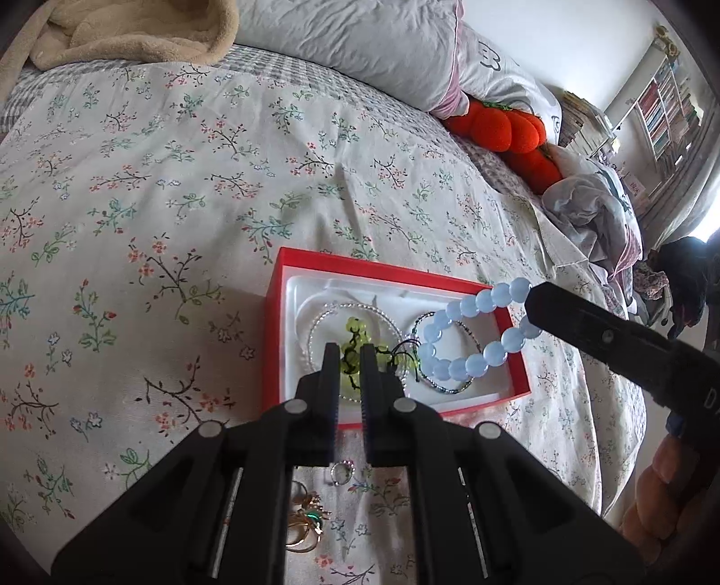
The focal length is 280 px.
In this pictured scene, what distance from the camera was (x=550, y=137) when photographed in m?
0.669

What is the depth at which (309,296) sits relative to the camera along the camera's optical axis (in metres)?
0.157

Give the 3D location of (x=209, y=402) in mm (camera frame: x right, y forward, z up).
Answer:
(-77, 131, -66)

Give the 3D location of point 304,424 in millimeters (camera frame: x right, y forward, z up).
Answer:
(-12, 73, -41)

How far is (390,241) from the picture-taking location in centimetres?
26.1

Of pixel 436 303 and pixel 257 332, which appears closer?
pixel 257 332

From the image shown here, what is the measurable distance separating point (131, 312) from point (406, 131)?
16.51 inches

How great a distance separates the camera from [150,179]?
0.186 meters

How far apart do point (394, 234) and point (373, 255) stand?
0.044 meters

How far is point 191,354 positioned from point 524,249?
0.542 m

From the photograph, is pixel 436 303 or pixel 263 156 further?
pixel 263 156

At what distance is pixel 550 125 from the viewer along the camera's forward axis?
664 millimetres

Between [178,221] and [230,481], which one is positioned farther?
[178,221]

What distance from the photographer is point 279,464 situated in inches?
2.16

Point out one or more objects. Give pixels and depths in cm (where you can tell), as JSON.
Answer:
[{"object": "floral bedsheet", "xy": [158, 203], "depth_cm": 17.7}, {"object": "red box", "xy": [275, 315], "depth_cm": 12.6}, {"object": "blue bead bracelet", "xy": [467, 332]}]

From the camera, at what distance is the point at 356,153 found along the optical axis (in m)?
0.333

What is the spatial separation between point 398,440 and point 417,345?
0.322 ft

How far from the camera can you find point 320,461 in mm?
64
